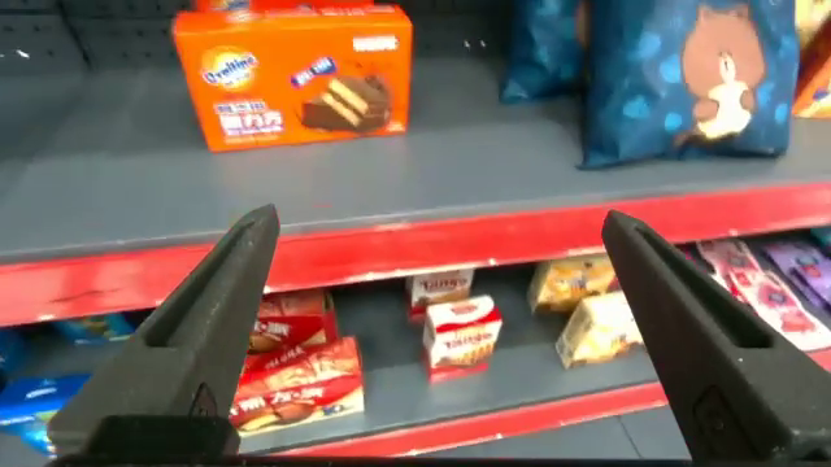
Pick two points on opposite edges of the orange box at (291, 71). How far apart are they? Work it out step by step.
Real size: about 17.7 cm
Endpoints: (187, 79), (411, 63)
Size in the image = sqrt((411 - 187)^2 + (79 - 63)^2) = 225 px
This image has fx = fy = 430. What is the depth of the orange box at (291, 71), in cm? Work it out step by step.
Distance from the camera = focal length * real size / size in the image = 430 * 17.7 / 225 = 33.8 cm
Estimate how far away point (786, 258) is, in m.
0.859
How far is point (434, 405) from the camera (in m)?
0.640
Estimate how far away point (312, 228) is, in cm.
31.1
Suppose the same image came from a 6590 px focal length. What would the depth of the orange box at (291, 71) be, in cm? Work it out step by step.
Distance from the camera = focal length * real size / size in the image = 6590 * 17.7 / 225 = 518.4 cm
